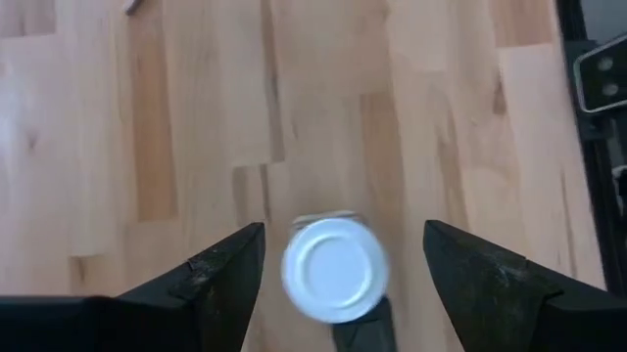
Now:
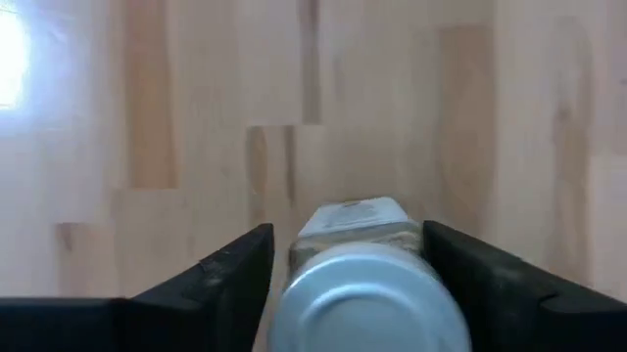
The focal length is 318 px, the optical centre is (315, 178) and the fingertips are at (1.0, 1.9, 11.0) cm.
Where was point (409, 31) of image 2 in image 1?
[339, 96]
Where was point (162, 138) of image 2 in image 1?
[164, 180]
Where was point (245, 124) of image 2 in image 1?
[230, 166]
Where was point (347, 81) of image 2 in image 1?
[301, 131]
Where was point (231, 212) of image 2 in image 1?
[223, 232]
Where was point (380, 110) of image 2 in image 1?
[326, 150]
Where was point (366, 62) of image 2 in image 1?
[313, 117]
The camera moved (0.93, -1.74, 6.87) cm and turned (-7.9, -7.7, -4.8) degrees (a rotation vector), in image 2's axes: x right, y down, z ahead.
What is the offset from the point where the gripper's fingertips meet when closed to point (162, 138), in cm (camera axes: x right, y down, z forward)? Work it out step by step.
In image 1: (164, 180)
Lens distortion: small
Without the rotation = (164, 180) rotated by (7.9, 7.7, 4.8) degrees = (214, 126)
Parallax in x = 214 - 162 = 52 px
Pixels from centre = 214 - 315 = -101 px
Depth = (focal length × move right - pixels from centre × move ahead) / parallax = (318 × 0.93 - (-101) × 6.87) / 52 = (295.74 - (-693.87)) / 52 = 989.61 / 52 = 19.0 cm
Right of the camera ≈ -9.3 cm
Down from the camera ≈ -2.4 cm
Offset = (right, down, depth) - fingertips = (-9.3, -2.4, 19.0) - (1.0, 1.9, 11.0) = (-10.3, -4.3, 8.0) cm
If I closed now, would that point be between the fingertips? no
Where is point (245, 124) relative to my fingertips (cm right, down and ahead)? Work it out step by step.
In image 1: (230, 166)
Lens distortion: small
Without the rotation = (230, 166) rotated by (7.9, 7.7, 4.8) degrees = (277, 117)
Parallax in x = 277 - 245 = 32 px
Pixels from centre = 277 - 315 = -38 px
Depth = (focal length × move right - pixels from centre × move ahead) / parallax = (318 × 0.93 - (-38) × 6.87) / 32 = (295.74 - (-261.06)) / 32 = 556.8 / 32 = 17.4 cm
Right of the camera = (x - centre x) × depth / focal length = (245 - 315) × 17.4 / 318 = -3.8 cm
Down from the camera = (y - centre y) × depth / focal length = (124 - 178) × 17.4 / 318 = -3.0 cm
Offset = (right, down, depth) - fingertips = (-3.8, -3.0, 17.4) - (1.0, 1.9, 11.0) = (-4.8, -4.9, 6.4) cm
If I closed now, would that point be between the fingertips? no
